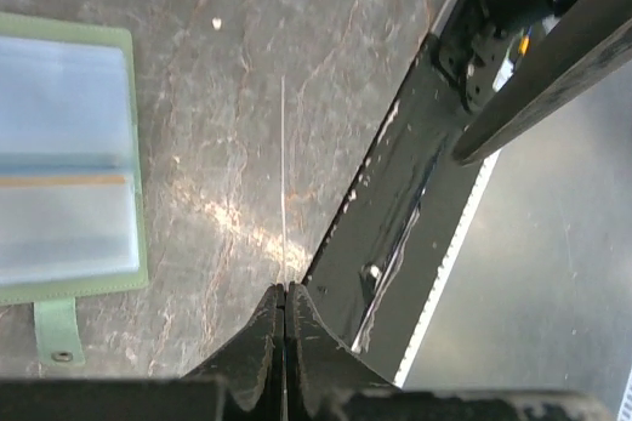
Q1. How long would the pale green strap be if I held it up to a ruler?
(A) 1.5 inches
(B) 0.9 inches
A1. (A)

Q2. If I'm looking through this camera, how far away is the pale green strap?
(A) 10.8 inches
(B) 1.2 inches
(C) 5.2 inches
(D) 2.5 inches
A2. (A)

